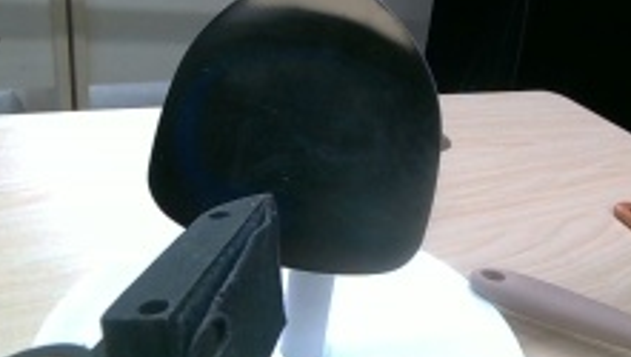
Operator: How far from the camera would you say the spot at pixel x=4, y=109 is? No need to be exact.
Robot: 1.41 m
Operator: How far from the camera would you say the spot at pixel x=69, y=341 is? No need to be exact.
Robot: 0.27 m
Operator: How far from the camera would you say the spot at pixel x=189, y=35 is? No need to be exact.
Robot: 1.54 m
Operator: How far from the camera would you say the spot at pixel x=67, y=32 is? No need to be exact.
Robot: 1.40 m
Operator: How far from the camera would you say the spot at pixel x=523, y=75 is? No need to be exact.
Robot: 1.49 m
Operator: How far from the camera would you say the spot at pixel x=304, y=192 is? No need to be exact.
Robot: 0.18 m
